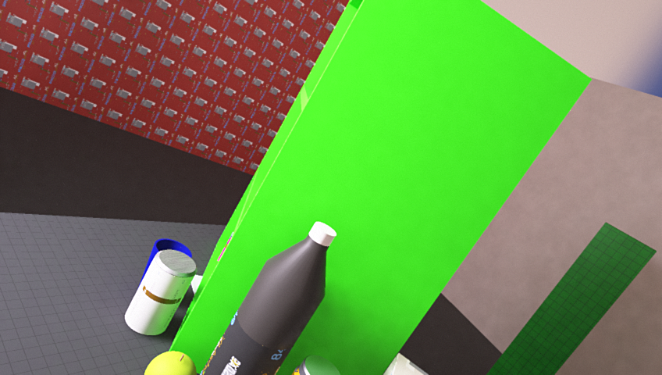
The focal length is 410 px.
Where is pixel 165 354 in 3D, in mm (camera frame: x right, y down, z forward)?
(-221, 222, 551)

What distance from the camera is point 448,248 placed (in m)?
0.593

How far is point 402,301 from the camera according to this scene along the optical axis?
0.612 metres

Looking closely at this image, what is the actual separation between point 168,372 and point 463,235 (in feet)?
1.426

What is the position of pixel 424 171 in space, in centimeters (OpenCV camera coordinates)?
(12.6, -2.2, 55.7)

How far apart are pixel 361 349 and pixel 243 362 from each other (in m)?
0.198

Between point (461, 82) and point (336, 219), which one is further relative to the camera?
point (336, 219)

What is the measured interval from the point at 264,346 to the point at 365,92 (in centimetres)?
33.9

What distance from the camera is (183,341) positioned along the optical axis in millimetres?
604

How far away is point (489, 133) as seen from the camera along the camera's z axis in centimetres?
54.8

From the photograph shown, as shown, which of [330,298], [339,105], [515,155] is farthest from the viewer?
[330,298]

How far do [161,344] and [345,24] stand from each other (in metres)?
0.695

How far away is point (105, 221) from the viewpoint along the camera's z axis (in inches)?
33.26

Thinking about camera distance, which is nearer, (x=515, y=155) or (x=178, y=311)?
(x=515, y=155)

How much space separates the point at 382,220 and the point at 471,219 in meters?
0.127

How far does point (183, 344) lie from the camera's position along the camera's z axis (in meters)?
0.605

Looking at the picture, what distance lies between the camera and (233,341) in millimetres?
519

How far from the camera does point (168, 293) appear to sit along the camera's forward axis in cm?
61.3

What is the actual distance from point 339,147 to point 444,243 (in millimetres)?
207

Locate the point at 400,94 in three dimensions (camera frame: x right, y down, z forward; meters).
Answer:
(0.089, -0.119, 0.525)

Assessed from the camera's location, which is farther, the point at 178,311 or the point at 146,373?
the point at 178,311

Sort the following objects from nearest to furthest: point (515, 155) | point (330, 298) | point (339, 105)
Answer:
point (339, 105), point (515, 155), point (330, 298)

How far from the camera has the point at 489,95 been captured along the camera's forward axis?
1.751 feet
